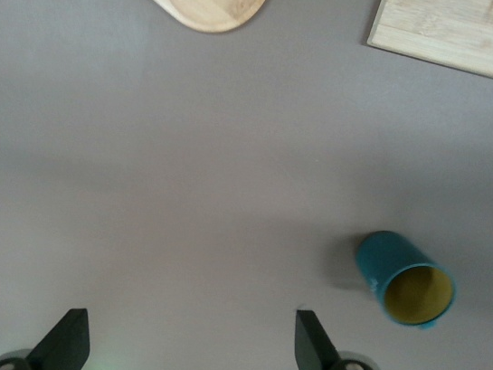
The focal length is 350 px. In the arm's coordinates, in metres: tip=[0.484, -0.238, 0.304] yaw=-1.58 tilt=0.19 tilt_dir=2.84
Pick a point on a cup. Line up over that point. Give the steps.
Cup: at (429, 286)
Spot straight below the gripper: (218, 181)
Gap right in the picture: about 0.258 m
Gap up in the picture: about -0.117 m
Picture right, in the arm's axes = (cos(yaw), sin(yaw)) = (cos(-1.58), sin(-1.58)) = (-0.009, -1.000)
Picture up, in the arm's axes = (-sin(yaw), cos(yaw)) = (1.000, -0.009)
Move = gap right * picture right + gap up * picture up = 0.258 * (-0.009, -1.000) + (-0.117) * (1.000, -0.009) = (-0.119, -0.257) m
Target = tip + move = (0.484, -0.238) + (-0.119, -0.257) = (0.365, -0.495) m
Distance to move = sqrt((-0.119)^2 + (-0.257)^2) = 0.283 m
Lined up already (within 0.02 m)? 0.283 >= 0.02, so no
